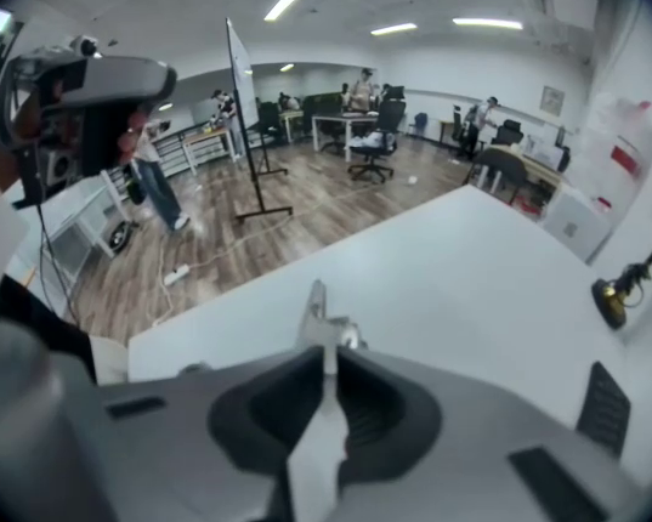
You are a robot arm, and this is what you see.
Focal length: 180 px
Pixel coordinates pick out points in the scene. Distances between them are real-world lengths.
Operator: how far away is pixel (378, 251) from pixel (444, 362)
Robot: Close to 0.6 ft.
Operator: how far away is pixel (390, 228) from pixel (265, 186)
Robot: Close to 8.1 ft.
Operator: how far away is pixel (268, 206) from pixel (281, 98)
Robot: Close to 14.5 ft.
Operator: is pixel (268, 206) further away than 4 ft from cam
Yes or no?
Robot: yes
